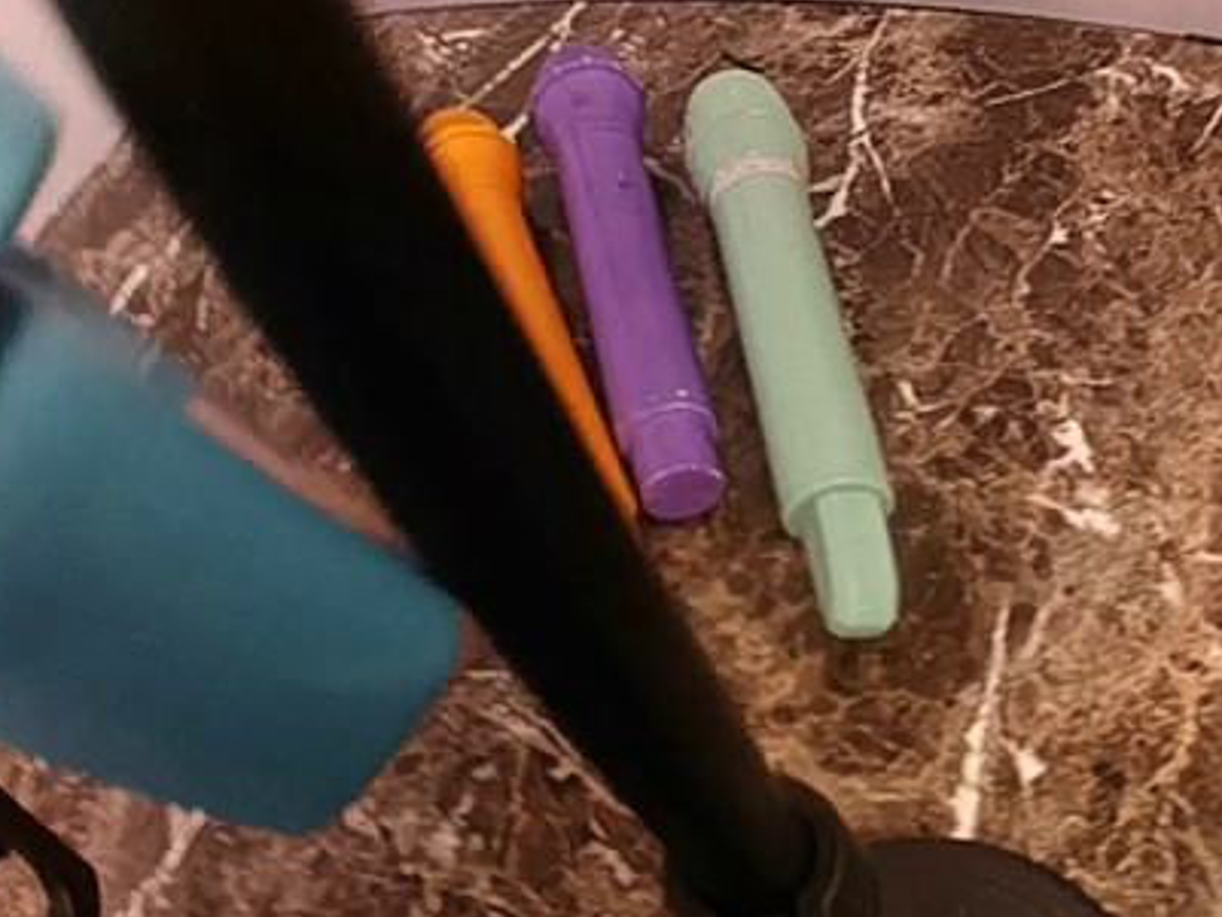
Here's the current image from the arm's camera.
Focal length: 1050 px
With image x growing to the right, if the target is the green microphone at (x=745, y=138) and the gripper is at the orange microphone at (x=489, y=169), is the error (target x minus gripper x) negative or positive?
[a] positive [b] negative
a
To swap the places of the green microphone at (x=745, y=138) and the orange microphone at (x=489, y=169), which way in the image must the orange microphone at (x=489, y=169) move, left or right?
[a] left [b] right
b
